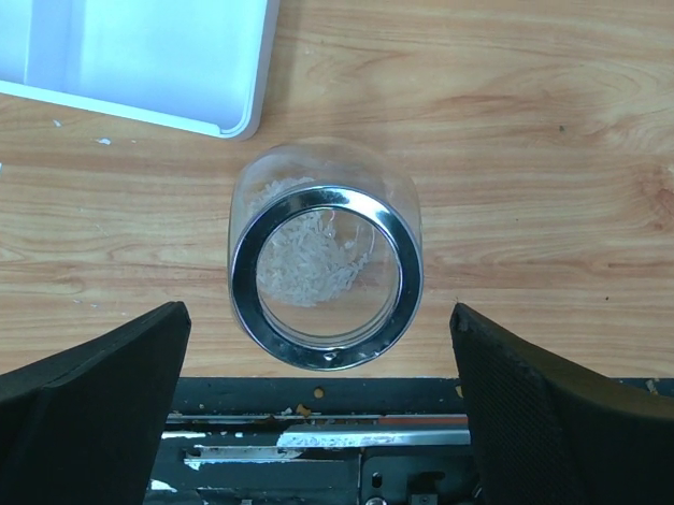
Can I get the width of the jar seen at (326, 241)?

6.6 cm

